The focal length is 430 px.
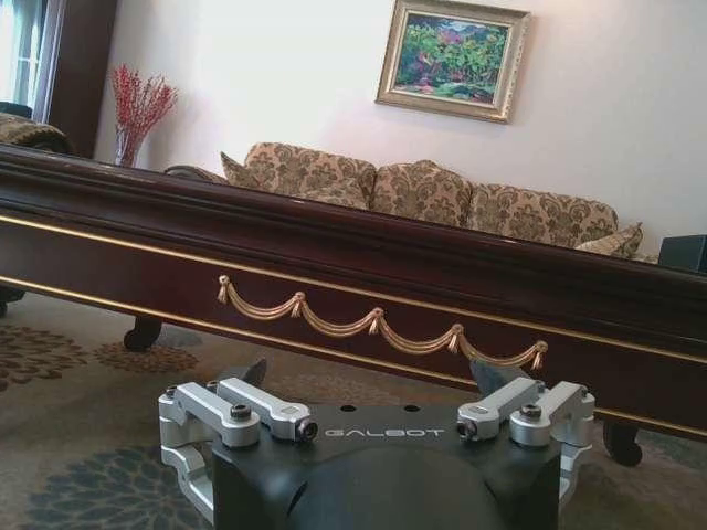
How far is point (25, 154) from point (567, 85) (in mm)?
2717

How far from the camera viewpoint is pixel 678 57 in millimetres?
2418

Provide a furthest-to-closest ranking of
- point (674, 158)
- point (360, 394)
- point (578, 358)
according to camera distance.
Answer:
point (674, 158) → point (360, 394) → point (578, 358)

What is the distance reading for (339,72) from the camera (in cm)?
264.8

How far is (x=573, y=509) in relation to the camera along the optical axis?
0.90 metres

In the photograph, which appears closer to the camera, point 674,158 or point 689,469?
point 689,469

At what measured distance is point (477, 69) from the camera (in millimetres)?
2541

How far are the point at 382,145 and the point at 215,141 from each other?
1064 mm

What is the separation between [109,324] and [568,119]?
2.58m

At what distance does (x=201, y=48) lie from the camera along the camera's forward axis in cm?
274.6

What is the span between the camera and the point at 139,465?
77.2 cm

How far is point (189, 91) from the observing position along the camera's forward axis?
2.76m

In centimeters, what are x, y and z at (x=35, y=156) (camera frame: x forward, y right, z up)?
(59.8, -43.7, 15.6)

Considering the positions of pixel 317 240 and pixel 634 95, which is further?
pixel 634 95

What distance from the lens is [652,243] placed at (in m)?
2.45

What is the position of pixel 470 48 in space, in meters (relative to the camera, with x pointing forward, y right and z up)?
(2.540, 0.721, 1.303)

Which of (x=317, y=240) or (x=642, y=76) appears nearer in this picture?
(x=317, y=240)

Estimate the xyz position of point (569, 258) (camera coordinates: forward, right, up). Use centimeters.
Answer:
(51.9, 26.7, 1.1)

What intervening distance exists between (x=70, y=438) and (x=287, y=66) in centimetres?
245.9

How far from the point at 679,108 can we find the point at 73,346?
314.8 cm

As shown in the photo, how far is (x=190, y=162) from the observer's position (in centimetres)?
275.3

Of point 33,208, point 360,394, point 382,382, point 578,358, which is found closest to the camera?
point 578,358

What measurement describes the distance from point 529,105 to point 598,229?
33.79 inches
